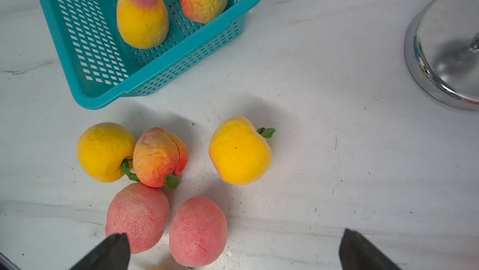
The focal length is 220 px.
Query: Should a centred tool travel away from or towards the left side of the frame to grab the yellow peach located at (x=142, y=11)?
[a] away from [b] towards
Result: [b] towards
Query: Taking max over x of the image's centre point and the yellow peach located at (x=142, y=11), which would be picked, the centre or the object?
[a] the centre [b] the object
Result: [a] the centre
